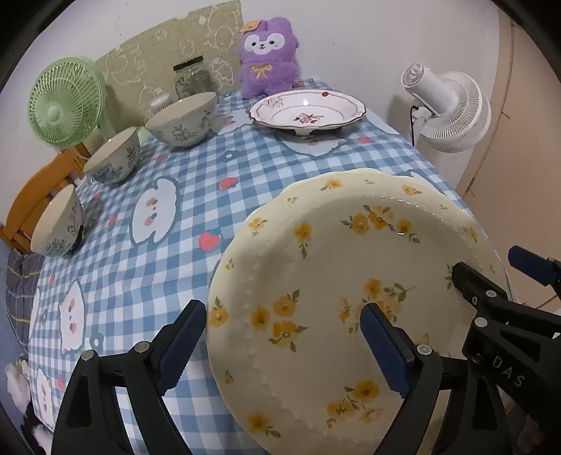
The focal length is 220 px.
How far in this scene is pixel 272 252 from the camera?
0.13 meters

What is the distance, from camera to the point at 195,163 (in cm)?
27.6

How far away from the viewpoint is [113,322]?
0.16m

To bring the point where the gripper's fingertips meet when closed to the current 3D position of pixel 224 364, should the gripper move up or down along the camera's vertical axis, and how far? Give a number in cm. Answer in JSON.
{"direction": "down", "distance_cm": 2.7}

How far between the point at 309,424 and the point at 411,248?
13.6 centimetres

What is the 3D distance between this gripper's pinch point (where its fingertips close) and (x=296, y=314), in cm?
1.2

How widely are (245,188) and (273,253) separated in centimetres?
12.1

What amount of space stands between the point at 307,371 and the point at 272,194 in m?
0.17

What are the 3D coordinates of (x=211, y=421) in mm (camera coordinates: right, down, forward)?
(-51, 126, 108)

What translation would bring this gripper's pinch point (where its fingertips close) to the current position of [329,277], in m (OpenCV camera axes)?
(0.031, -0.013, 0.010)

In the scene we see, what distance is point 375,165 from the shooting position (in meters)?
0.23

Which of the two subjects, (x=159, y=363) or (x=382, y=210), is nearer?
(x=159, y=363)

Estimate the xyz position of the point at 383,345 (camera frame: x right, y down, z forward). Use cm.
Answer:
(4.5, 4.5, 8.1)

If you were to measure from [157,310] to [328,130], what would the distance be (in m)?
0.29

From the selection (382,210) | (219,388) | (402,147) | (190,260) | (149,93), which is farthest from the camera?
(149,93)

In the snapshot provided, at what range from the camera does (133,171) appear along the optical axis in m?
0.31

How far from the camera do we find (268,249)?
0.13m

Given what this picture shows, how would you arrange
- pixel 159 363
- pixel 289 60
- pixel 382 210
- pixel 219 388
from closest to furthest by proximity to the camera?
pixel 159 363
pixel 219 388
pixel 382 210
pixel 289 60

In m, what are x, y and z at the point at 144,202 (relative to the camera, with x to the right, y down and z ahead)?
(-0.189, -0.057, 0.247)

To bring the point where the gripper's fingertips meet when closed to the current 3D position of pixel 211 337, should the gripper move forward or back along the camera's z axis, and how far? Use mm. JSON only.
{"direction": "back", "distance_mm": 28}

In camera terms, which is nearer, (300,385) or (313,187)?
(300,385)

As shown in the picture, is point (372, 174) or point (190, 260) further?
point (190, 260)

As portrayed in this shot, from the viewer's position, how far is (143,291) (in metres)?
0.17

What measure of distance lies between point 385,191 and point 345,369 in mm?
128

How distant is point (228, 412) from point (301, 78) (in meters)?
0.68

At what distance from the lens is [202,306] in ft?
0.36

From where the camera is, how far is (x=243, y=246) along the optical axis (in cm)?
13.3
